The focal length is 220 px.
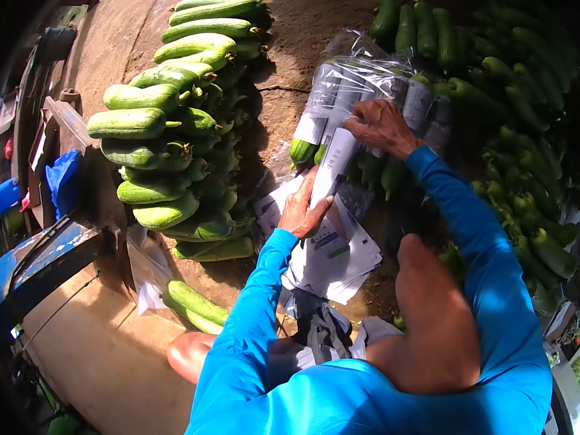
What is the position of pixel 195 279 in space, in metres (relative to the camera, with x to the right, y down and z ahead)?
(-0.343, 0.215, 0.723)

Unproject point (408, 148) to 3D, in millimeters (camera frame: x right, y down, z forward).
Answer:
(180, -110, 296)

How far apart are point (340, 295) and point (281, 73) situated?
66.1 cm

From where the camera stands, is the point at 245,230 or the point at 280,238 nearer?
the point at 280,238

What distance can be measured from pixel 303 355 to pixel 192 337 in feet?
0.912

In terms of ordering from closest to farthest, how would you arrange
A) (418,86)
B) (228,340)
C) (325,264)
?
(228,340)
(418,86)
(325,264)

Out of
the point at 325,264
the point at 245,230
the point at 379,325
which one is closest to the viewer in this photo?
the point at 379,325

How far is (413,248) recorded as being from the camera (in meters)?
0.371

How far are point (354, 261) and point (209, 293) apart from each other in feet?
1.686

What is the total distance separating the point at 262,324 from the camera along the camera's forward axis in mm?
364

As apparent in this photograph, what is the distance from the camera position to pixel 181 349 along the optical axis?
0.409 meters

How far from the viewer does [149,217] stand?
0.401 meters

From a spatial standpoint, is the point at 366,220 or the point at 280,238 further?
the point at 366,220

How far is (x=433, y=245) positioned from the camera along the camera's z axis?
55.5 centimetres

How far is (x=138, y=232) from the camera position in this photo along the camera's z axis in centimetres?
67.6

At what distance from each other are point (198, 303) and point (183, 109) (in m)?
0.605

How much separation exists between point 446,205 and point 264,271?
12.88 inches

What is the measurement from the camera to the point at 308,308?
2.023 ft

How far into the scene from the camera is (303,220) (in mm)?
413

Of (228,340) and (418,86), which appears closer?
(228,340)

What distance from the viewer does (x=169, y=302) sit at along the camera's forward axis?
73.3cm

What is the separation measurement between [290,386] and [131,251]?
2.613ft

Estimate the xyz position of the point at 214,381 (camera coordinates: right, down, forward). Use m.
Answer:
(-0.117, 0.233, 0.244)
